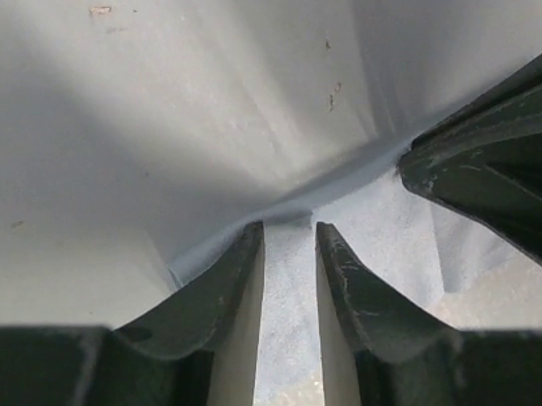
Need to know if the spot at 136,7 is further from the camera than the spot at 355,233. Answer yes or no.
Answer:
No
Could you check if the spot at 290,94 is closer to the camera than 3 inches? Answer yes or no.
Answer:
No
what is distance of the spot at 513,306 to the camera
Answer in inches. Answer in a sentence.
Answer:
The z-distance from the camera to the spot at 513,306 is 8.5 inches.
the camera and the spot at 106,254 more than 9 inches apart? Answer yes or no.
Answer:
No
